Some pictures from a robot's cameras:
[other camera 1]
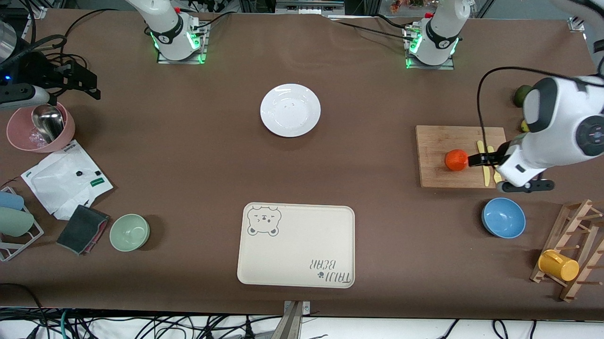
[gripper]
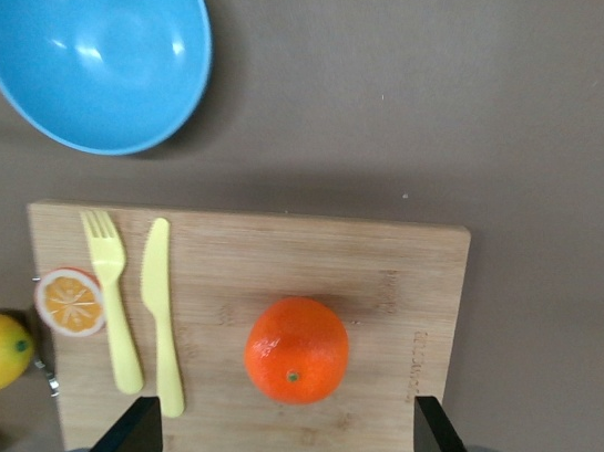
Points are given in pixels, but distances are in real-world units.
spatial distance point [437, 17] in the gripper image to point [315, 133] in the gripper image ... 110 mm
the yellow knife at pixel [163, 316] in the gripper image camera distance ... 339 mm
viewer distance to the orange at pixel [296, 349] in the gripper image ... 281 mm
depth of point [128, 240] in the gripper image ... 327 mm
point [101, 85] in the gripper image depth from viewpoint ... 299 mm
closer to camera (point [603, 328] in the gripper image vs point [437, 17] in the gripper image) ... point [437, 17] in the gripper image
